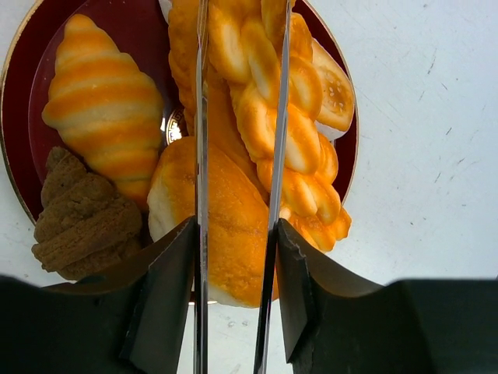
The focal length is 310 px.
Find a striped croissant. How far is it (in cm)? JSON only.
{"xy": [104, 105], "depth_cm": 20.7}
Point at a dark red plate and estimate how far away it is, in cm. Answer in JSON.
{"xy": [134, 22], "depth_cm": 24.8}
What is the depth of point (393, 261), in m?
0.374
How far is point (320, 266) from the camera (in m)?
0.089
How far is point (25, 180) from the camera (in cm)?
22.4
